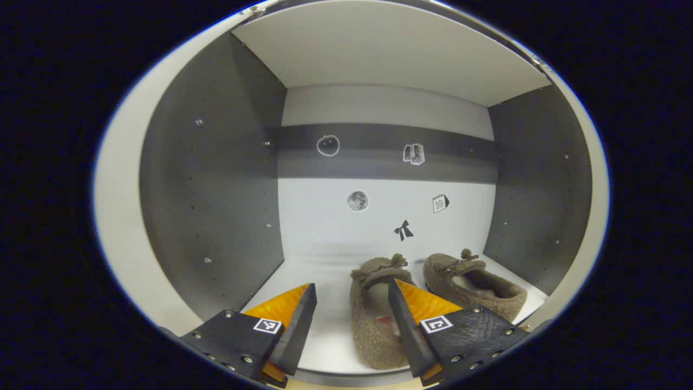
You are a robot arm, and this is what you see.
Input: Depth reading at pixel 431,188?
Output: From where the picture was taken, pixel 431,188 is about 0.335 m away.
Input: Depth reading at pixel 210,139?
Output: From where the picture was taken, pixel 210,139 is about 0.127 m away.
Input: Depth reading at pixel 308,202?
Output: From where the picture was taken, pixel 308,202 is about 0.349 m away.
Input: Depth reading at pixel 322,68?
Output: From where the picture was taken, pixel 322,68 is about 0.244 m away.
Input: Depth reading at pixel 348,229?
Output: From where the picture was taken, pixel 348,229 is about 0.354 m away.
Input: Depth reading at pixel 230,94?
Output: From where the picture was taken, pixel 230,94 is about 0.137 m away.
Input: What's the straight distance from pixel 348,229 over to pixel 431,188?
Output: The 3D distance between pixel 348,229 and pixel 431,188 comes to 0.202 m.
Input: Looking at this photo, what's the depth of pixel 265,215?
Output: From the lens, pixel 265,215 is about 0.280 m away.
